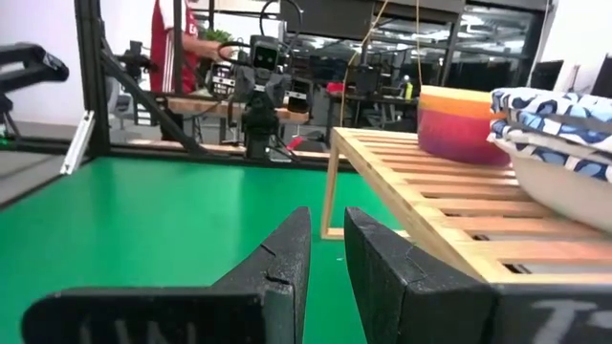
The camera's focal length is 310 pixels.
Seen from the camera, the surface at column 593, row 41 lies further off than the surface at column 394, row 174 by about 2544 mm.
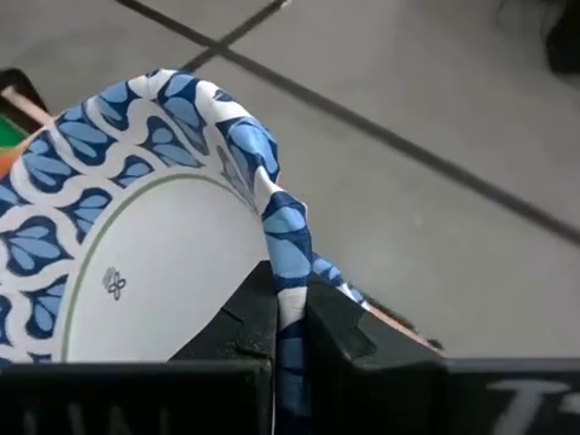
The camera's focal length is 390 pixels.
Seen from the camera, the surface at column 77, row 294 lies further off than the surface at column 293, row 355 by about 82 mm.
